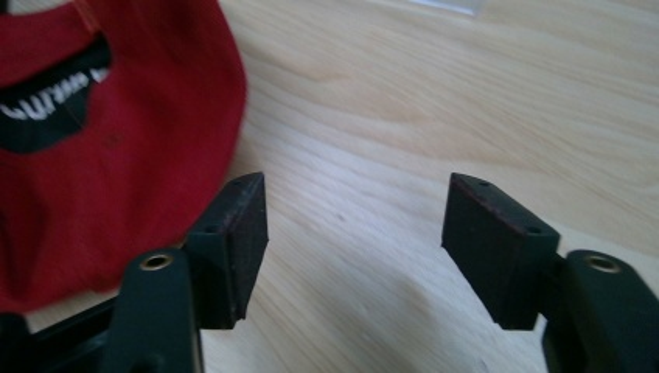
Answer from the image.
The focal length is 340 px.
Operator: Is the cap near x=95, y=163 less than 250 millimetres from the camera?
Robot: yes
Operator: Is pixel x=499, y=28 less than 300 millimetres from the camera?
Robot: yes
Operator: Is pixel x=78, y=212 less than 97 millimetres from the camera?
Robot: no
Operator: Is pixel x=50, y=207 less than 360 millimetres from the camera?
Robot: yes
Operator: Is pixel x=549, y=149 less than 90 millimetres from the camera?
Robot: no
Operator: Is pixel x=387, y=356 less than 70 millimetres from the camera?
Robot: no
